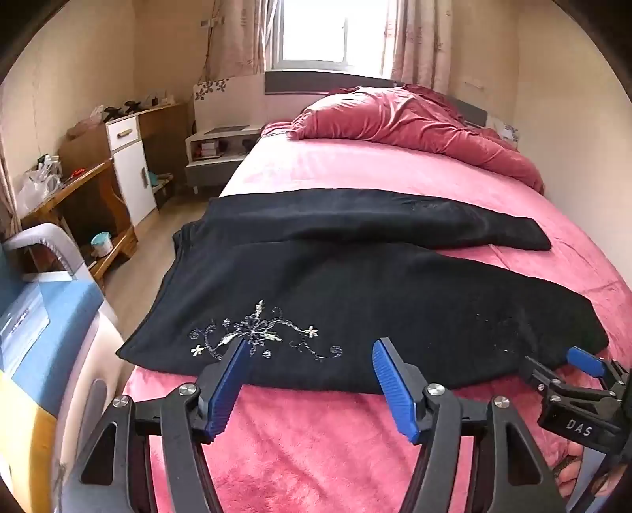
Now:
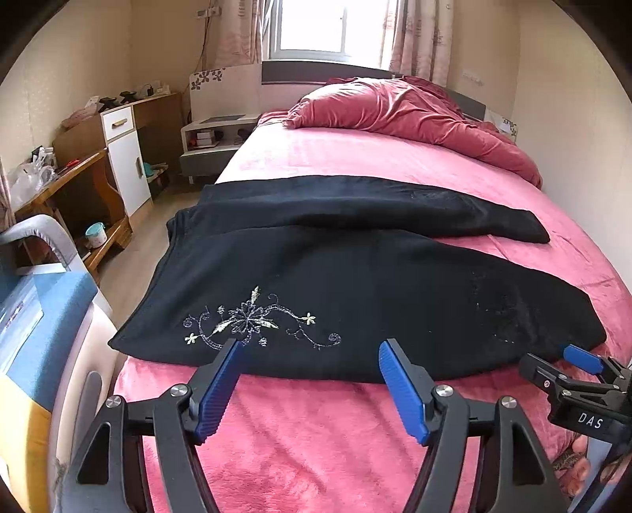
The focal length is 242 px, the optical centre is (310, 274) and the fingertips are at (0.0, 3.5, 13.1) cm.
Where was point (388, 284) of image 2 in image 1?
[390, 297]
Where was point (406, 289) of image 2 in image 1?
[408, 302]
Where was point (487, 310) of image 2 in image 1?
[487, 321]
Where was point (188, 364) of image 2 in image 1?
[194, 375]
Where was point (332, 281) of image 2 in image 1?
[335, 294]
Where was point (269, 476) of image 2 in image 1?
[272, 482]
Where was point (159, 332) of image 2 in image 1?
[166, 344]
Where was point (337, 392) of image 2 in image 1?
[339, 403]
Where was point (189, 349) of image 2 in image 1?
[195, 360]
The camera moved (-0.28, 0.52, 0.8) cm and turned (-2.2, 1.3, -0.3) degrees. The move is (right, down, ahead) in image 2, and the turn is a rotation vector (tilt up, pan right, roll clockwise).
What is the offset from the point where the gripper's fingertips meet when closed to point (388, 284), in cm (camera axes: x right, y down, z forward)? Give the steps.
Same point in image 1: (390, 297)
Lens distortion: small
Without the rotation = (390, 297) rotated by (2.2, -1.3, 0.3) degrees = (384, 288)
Parallax in x = 384 − 388 = -4 px, too small to triangulate
Depth by eye ≈ 27.6 cm
Right of the camera ≈ 9.2 cm
Down from the camera ≈ 1.1 cm
Offset = (right, down, depth) − fingertips = (9.2, 1.1, 27.6) − (0.0, 3.5, 13.1) = (9.2, -2.4, 14.5) cm
Between the fingers? no
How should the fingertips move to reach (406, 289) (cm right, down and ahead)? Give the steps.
Same point in image 1: (408, 302)
Lens distortion: small
Without the rotation = (408, 302) rotated by (2.2, -1.3, 0.3) degrees = (401, 293)
Parallax in x = 401 − 406 = -5 px, too small to triangulate
Depth by eye ≈ 27.0 cm
Right of the camera ≈ 11.3 cm
Down from the camera ≈ 1.8 cm
Offset = (right, down, depth) − fingertips = (11.3, 1.8, 27.0) − (0.0, 3.5, 13.1) = (11.3, -1.7, 13.9) cm
Between the fingers? no
